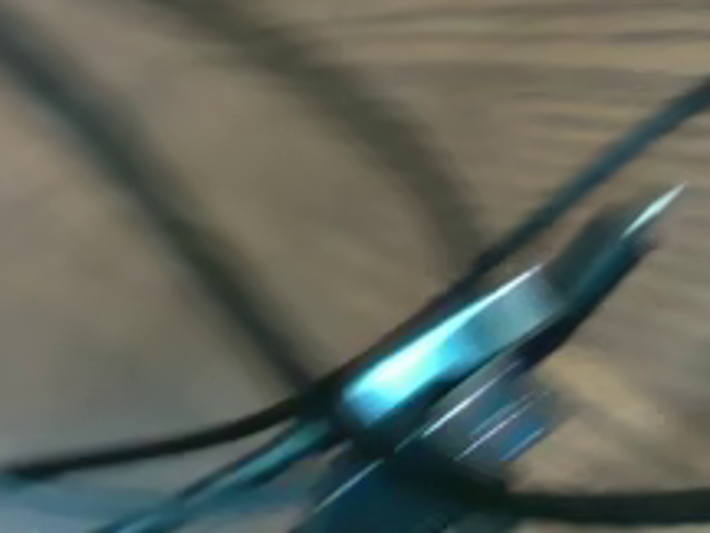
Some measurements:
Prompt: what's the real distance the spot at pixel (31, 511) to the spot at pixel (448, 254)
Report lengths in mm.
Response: 232 millimetres or so.

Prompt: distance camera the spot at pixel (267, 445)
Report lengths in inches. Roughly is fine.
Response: Estimated at 14 inches.

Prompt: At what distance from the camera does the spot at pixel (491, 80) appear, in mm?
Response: Depth: 310 millimetres.

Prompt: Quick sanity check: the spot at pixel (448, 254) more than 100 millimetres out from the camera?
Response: yes

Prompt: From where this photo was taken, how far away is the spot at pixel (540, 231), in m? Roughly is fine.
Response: It's roughly 0.29 metres from the lens.

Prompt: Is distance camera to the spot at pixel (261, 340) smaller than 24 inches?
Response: yes

